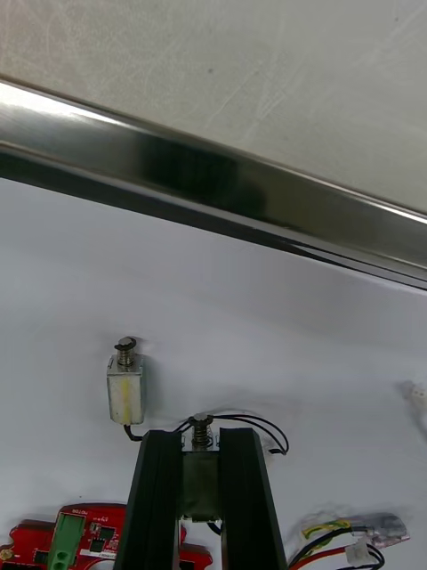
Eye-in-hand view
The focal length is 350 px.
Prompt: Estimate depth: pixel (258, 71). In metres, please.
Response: 0.090

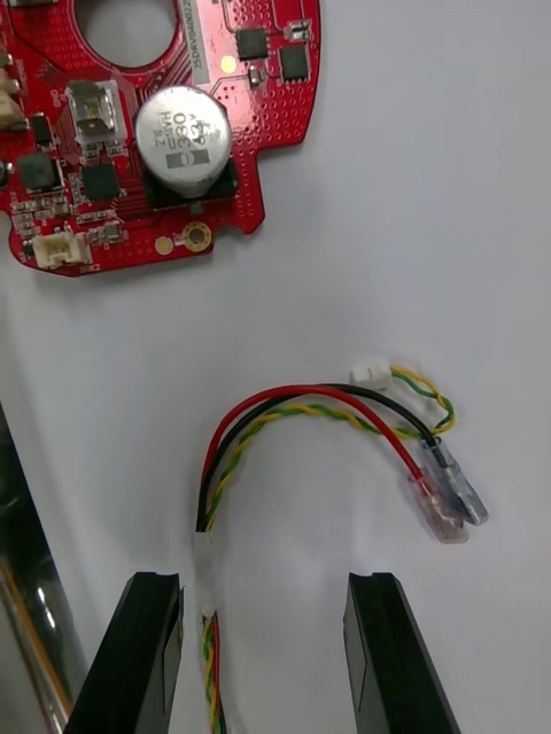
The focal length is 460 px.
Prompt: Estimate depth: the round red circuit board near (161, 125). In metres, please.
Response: 0.073

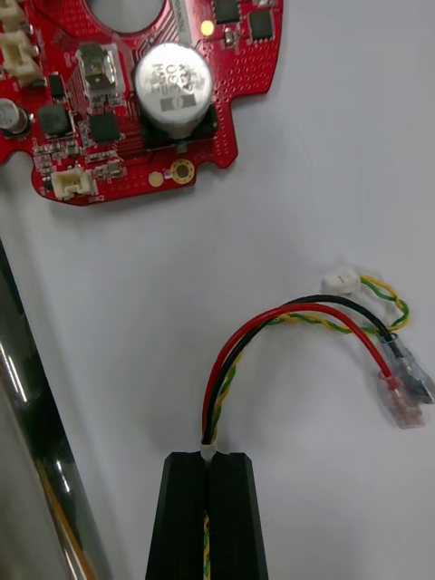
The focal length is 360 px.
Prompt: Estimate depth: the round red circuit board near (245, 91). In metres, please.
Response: 0.087

